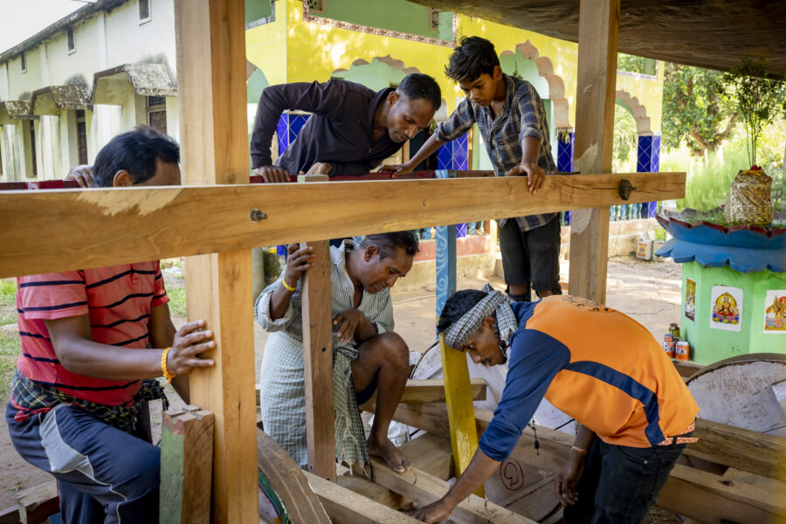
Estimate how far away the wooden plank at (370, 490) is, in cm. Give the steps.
Opposite edges: (338, 475), (404, 505)
Real size ≈ 29.9 cm
Size in pixels = √((404 − 338)² + (505 − 475)²) = 72 px
Focal length ≈ 620 px
Distance from the camera = focal length × real size ÷ size in pixels = 620 × 29.9 ÷ 72 = 257.5 cm
